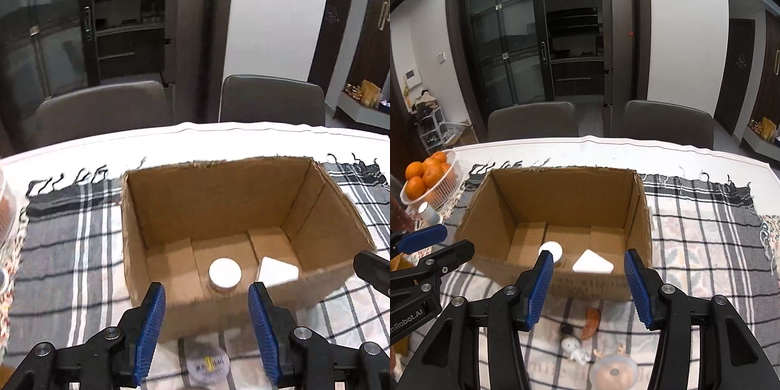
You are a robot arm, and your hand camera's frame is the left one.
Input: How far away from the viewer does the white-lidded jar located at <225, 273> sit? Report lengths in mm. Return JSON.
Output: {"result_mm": 291}
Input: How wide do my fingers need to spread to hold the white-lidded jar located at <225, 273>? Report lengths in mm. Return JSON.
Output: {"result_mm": 41}
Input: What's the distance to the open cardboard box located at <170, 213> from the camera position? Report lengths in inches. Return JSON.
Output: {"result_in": 11.6}
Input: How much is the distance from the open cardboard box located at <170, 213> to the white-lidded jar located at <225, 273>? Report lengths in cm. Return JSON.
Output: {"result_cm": 10.1}
